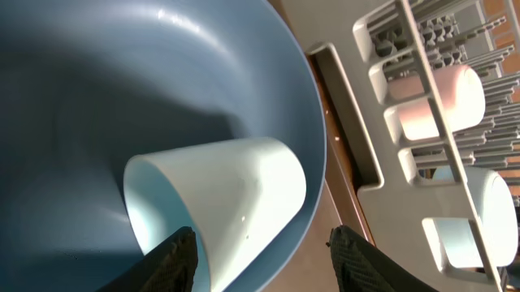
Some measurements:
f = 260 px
measured depth of the dark-blue plate at (x=122, y=80) (mm): 164
Image-frame vertical shift to point the fingers at the dark-blue plate at (x=122, y=80): up
the light-blue cup at (x=236, y=195) lateral side vs the fingertips: left
